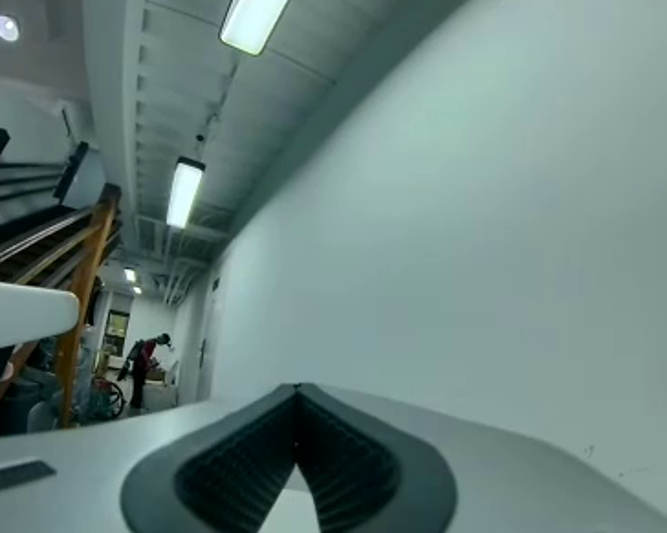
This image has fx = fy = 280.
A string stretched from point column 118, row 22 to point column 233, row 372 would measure 2243 mm.
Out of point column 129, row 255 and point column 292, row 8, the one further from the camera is point column 129, row 255.
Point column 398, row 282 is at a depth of 796 mm.
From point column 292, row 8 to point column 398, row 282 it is 1415 mm.
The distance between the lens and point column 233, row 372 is 1874 mm.
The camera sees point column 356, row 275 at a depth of 963 mm.
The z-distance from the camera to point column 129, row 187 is 2211 mm.
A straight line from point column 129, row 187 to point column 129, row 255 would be 2215 mm long.
